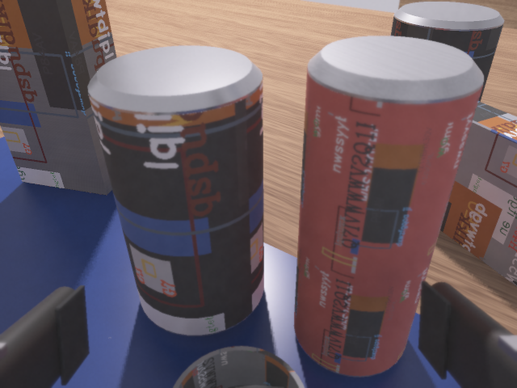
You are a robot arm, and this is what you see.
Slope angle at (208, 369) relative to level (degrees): 88
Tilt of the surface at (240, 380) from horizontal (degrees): 80
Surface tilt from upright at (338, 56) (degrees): 90
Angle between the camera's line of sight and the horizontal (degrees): 35
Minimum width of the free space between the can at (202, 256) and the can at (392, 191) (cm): 1.9
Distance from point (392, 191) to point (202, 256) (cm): 8.2
